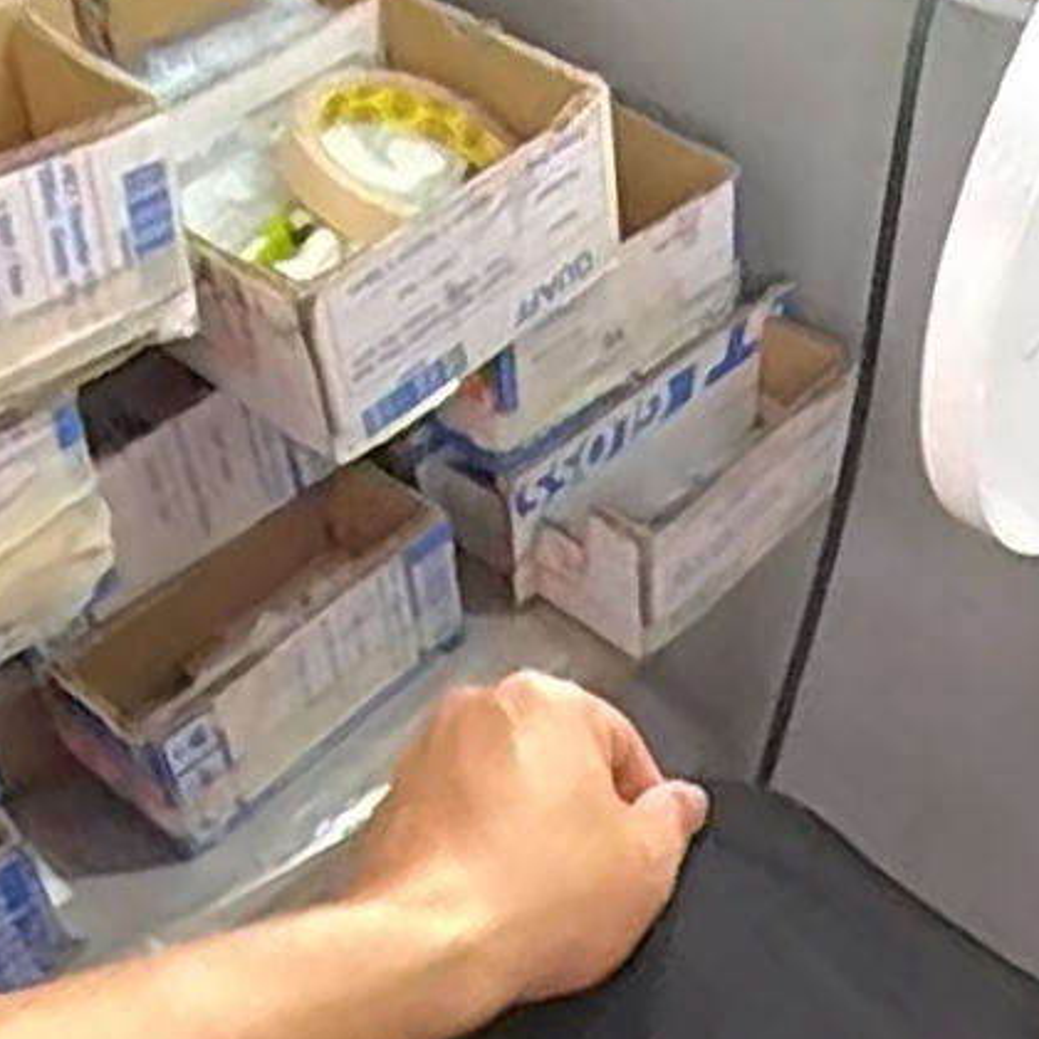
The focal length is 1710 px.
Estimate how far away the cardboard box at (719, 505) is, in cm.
77.5
